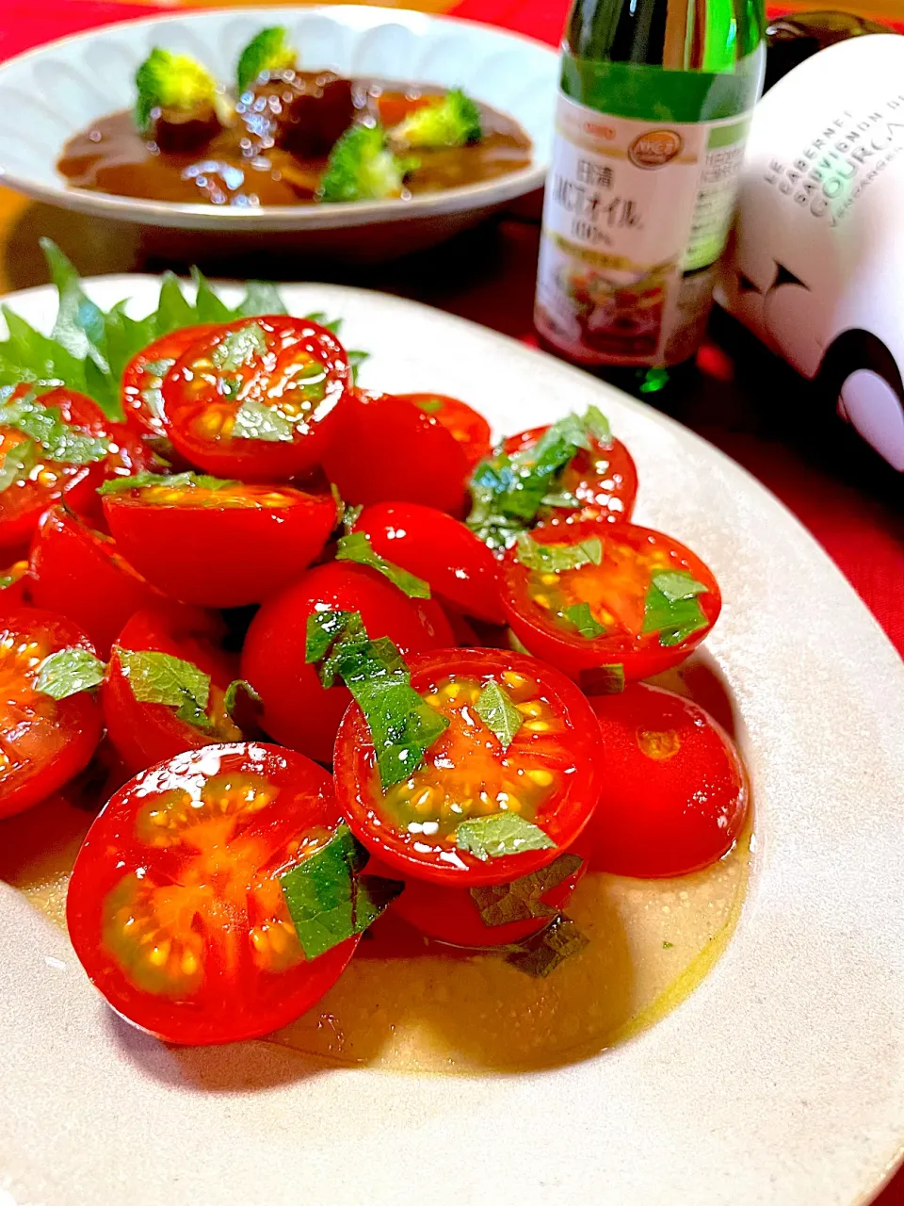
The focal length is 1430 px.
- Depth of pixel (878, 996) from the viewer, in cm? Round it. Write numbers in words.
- thirteen centimetres
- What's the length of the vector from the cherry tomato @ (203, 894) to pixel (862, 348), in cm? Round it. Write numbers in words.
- eleven centimetres
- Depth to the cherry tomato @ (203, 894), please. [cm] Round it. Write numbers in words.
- thirteen centimetres
